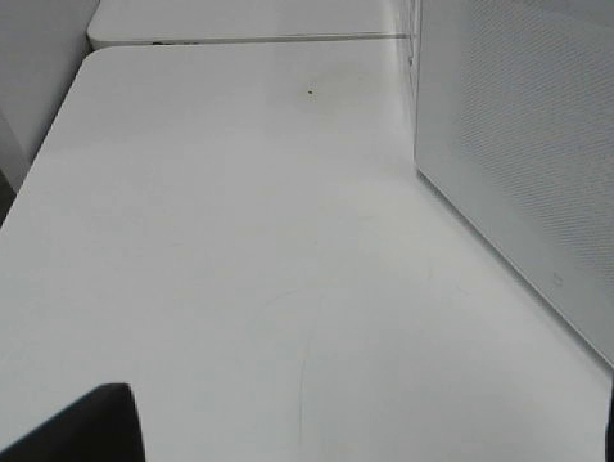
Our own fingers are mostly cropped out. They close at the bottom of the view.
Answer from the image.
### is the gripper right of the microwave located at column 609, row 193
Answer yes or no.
no

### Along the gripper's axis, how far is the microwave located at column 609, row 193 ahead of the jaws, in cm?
23.7 cm

